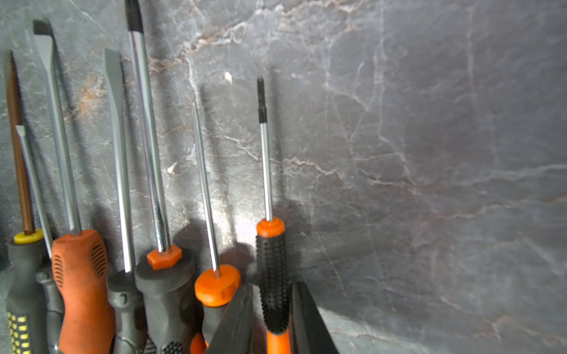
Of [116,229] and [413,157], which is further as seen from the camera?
[116,229]

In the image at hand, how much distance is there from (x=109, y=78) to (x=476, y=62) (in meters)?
0.136

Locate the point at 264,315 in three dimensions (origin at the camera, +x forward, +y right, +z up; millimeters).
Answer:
(94, -8, -54)

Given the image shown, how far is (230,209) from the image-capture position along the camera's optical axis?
9.8cm

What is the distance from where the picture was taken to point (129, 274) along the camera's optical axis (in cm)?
10.9

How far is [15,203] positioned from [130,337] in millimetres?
125

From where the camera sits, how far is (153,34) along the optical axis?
0.089 meters

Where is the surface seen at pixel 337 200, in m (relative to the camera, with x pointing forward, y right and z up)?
(0.086, 0.020, -0.008)

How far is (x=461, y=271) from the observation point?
3.19 inches

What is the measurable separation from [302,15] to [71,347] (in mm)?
179

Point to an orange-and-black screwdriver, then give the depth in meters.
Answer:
[270,258], 0.086 meters

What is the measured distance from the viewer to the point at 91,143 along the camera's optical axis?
11.0 cm

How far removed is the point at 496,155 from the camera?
71 mm

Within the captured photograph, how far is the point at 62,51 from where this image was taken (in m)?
0.102

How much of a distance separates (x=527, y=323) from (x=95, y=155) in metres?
0.192

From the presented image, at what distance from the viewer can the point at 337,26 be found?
2.88 inches

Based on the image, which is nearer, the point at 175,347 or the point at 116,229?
the point at 175,347

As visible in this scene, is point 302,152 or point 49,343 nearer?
point 302,152
